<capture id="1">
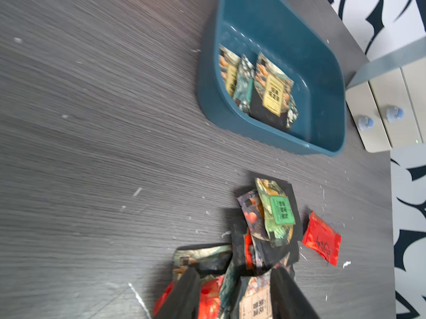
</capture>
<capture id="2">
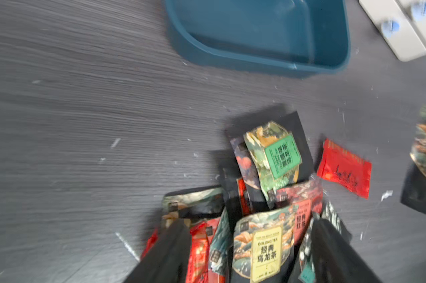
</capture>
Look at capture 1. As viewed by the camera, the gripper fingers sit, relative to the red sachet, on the left.
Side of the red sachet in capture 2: right.
